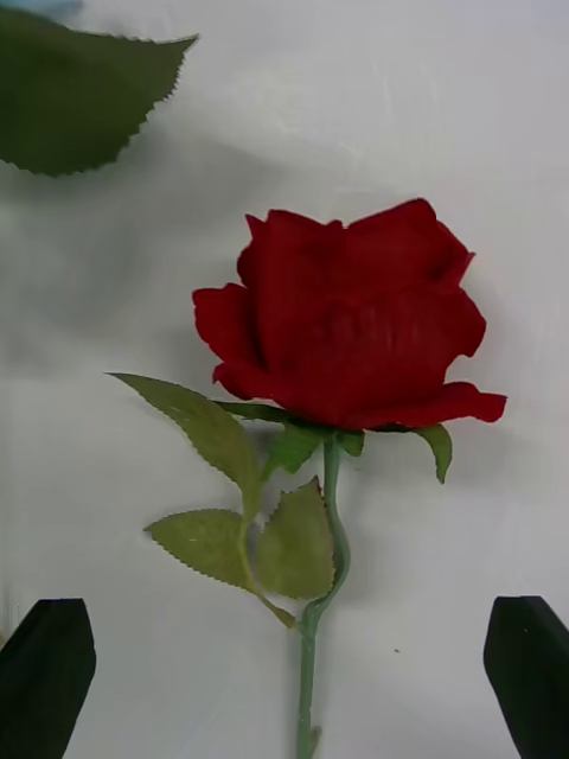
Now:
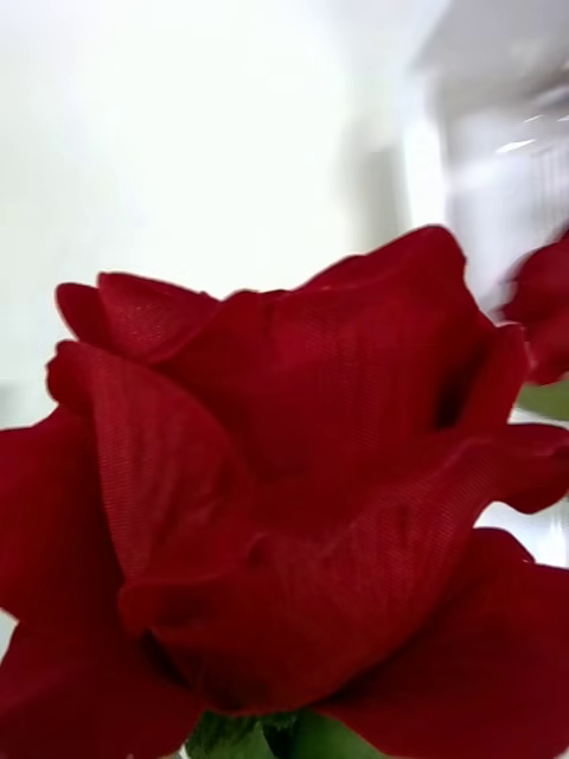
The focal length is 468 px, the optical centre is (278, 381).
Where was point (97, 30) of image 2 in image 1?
out of view
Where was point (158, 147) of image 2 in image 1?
out of view
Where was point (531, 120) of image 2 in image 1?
out of view
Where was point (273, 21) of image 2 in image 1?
out of view
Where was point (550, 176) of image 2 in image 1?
out of view
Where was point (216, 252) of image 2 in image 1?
out of view
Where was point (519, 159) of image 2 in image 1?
out of view
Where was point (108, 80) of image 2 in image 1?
out of view
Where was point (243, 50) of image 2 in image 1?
out of view
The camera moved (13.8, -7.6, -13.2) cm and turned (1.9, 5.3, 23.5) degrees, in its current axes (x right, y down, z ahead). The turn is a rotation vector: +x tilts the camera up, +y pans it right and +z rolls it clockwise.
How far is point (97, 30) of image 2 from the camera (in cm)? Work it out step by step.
Match in image 1: out of view, so can't triangulate
Estimated depth ≈ 27.6 cm
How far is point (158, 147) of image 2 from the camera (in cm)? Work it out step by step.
Match in image 1: out of view, so can't triangulate
Estimated depth ≈ 27.8 cm
